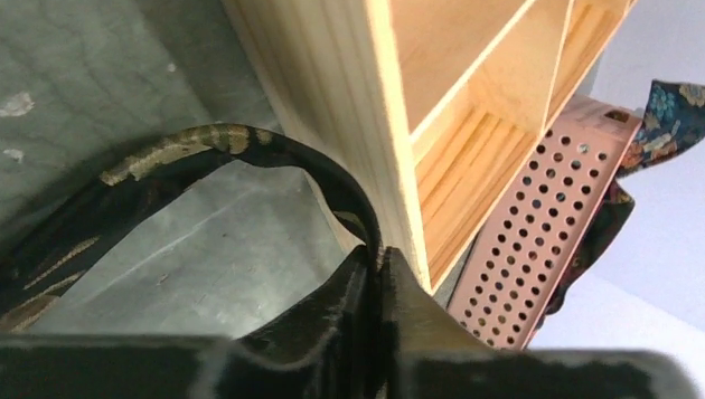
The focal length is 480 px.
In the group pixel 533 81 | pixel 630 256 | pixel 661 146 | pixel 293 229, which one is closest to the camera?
pixel 293 229

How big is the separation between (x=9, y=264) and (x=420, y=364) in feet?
0.344

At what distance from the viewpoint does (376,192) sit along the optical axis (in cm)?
14.8

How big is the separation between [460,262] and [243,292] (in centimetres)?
29.9

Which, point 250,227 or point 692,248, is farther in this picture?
point 692,248

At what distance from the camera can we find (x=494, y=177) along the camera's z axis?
0.787 ft

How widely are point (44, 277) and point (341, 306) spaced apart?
0.067 metres

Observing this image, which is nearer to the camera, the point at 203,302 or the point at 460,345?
the point at 460,345

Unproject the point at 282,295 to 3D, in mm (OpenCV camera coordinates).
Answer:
(-29, 41, 211)

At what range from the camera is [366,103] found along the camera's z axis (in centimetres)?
11.2

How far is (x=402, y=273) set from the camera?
0.114 meters

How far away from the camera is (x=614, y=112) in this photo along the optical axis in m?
0.390

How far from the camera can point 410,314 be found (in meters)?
0.090

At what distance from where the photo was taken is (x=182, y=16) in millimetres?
115

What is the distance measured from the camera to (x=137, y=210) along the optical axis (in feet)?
0.407

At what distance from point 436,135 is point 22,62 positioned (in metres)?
0.191

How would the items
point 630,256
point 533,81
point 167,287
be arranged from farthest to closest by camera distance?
point 630,256 > point 533,81 > point 167,287

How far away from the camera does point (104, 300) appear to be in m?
0.136

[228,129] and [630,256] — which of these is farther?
[630,256]

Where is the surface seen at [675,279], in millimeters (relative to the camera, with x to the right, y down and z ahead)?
(550, 138, 771)

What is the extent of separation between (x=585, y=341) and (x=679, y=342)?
0.544ft

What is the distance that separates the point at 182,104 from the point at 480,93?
16.9 cm

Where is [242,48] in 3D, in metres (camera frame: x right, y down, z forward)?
(-0.029, -0.041, 0.132)
